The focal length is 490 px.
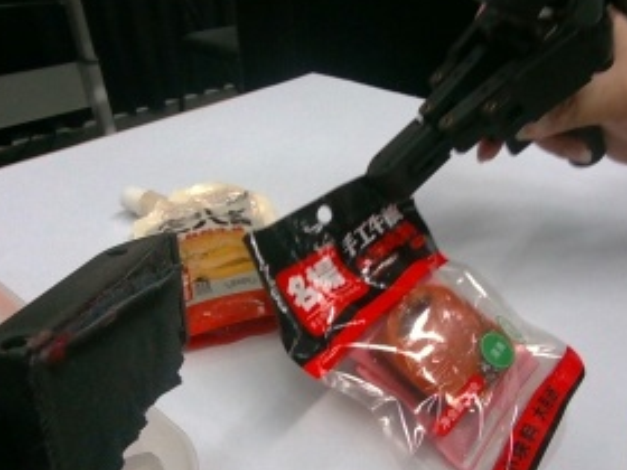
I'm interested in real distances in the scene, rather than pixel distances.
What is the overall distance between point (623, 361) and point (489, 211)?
16.0cm

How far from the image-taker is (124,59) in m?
2.29

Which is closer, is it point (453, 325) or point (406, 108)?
point (453, 325)

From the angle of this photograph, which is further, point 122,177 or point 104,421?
point 122,177

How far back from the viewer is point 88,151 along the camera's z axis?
0.48 metres

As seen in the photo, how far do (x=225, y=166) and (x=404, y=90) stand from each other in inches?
40.05

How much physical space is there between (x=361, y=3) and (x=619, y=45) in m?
1.22

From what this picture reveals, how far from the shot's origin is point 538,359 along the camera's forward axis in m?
0.21

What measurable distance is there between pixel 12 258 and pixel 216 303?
0.522ft

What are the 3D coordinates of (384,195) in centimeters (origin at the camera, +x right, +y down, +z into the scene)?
(3.7, -2.1, 25.4)

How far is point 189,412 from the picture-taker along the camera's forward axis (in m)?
0.23

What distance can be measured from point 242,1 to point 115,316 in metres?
1.57

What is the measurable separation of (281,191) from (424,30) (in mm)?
1006

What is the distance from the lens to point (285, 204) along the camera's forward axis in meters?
0.38

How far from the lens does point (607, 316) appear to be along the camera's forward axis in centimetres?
26.3

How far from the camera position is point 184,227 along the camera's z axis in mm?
331

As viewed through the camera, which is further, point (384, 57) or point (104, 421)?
point (384, 57)

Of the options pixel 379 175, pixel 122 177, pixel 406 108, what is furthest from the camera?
pixel 406 108

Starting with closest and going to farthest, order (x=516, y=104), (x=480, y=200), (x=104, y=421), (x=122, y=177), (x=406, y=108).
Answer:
(x=104, y=421) < (x=516, y=104) < (x=480, y=200) < (x=122, y=177) < (x=406, y=108)

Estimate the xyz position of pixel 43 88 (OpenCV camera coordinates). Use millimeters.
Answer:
(-863, -474, 1686)

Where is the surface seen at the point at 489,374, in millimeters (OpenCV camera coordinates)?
(78, 62, 206)

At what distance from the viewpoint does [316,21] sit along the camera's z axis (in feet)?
4.74

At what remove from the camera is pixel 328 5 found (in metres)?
1.40
